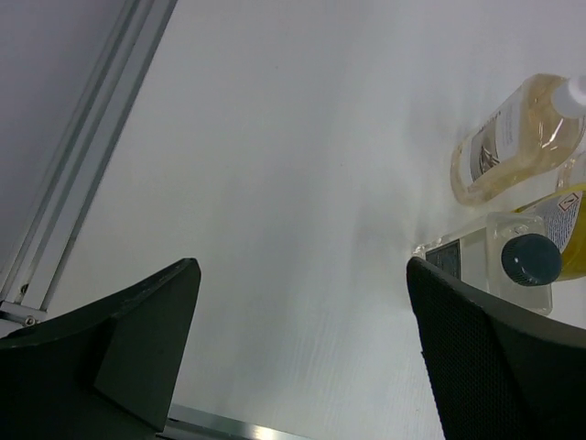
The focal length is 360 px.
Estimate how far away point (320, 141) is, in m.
0.445
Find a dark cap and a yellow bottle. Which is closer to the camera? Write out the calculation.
Dark cap: at (529, 256), depth ≈ 23.7 cm
Yellow bottle: at (562, 208), depth ≈ 33.2 cm
Compare the depths: 23.7 < 33.2
Closer to the camera: dark cap
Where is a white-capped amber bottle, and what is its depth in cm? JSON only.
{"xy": [534, 132], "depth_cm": 30.3}
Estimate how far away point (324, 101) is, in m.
0.459
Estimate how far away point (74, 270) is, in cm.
38.9
